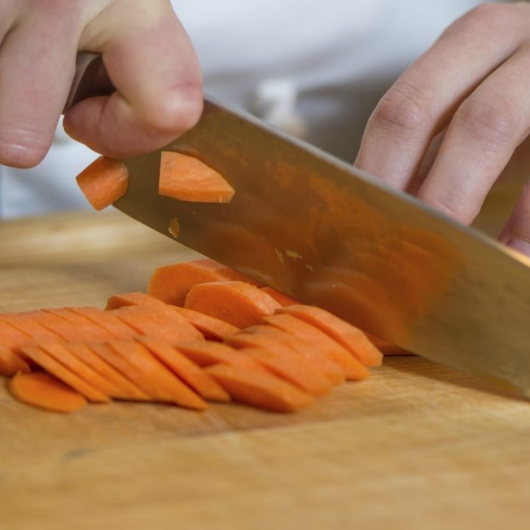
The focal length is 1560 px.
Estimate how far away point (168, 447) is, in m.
0.443
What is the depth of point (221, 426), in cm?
45.6
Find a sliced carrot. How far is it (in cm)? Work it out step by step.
Pixel: (260, 388)
Endpoints: (206, 370), (309, 405)
Span in the image = sqrt((309 - 206)^2 + (405 - 370)^2) = 109 px
Physical span ≈ 3.2 cm
Depth = focal length * physical span / span in the image = 1560 * 3.2 / 109 = 45.8 cm
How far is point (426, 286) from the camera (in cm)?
48.5
